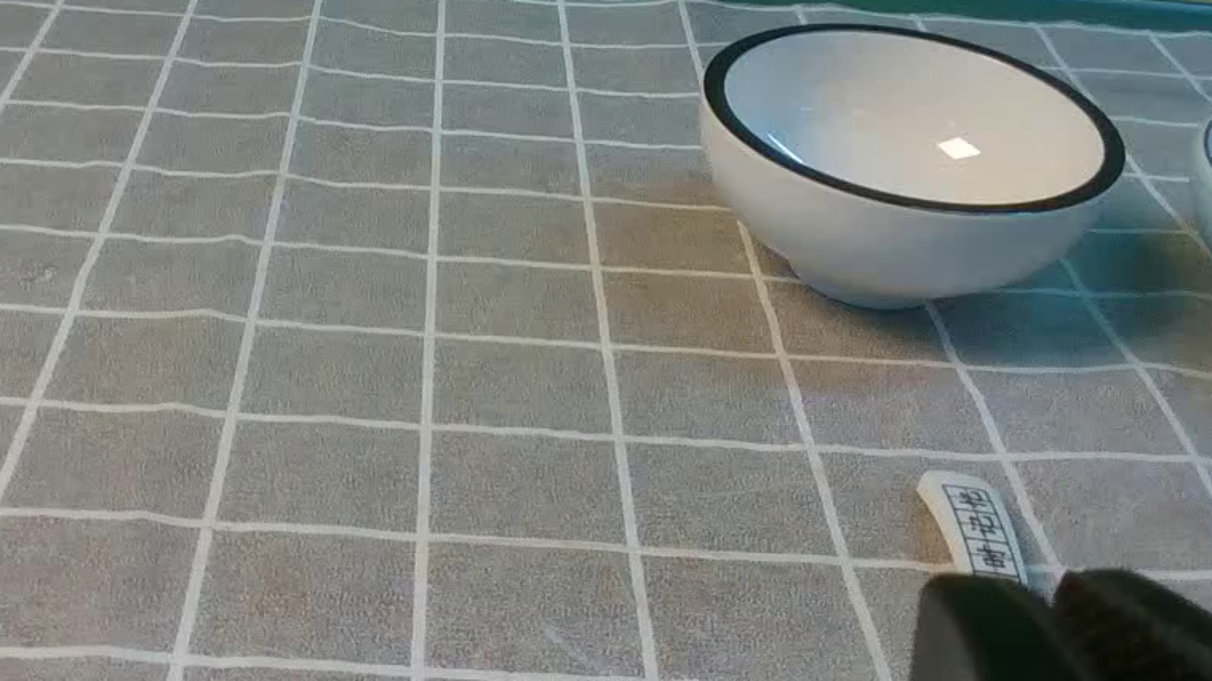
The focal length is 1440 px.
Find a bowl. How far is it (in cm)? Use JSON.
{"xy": [912, 159], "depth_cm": 43.7}
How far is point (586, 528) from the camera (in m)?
0.330
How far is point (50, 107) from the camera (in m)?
0.470
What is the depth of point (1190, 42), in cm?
58.7
